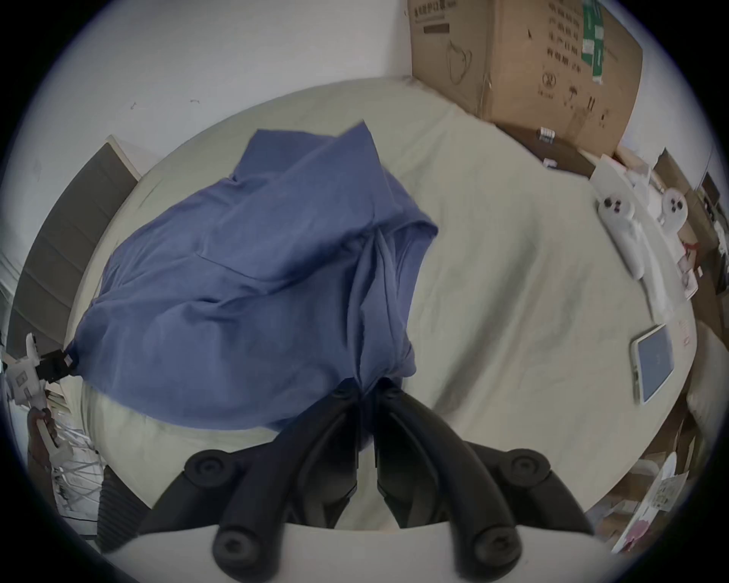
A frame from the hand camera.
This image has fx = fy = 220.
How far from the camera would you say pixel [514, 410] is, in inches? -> Roughly 4.3 inches.
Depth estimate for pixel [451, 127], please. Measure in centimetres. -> The depth is 27.2 centimetres.
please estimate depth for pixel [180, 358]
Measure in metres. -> 0.142 metres from the camera.
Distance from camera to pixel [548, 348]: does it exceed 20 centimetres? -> No.
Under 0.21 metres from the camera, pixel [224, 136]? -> No.
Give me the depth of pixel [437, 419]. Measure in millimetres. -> Its depth is about 68 millimetres.
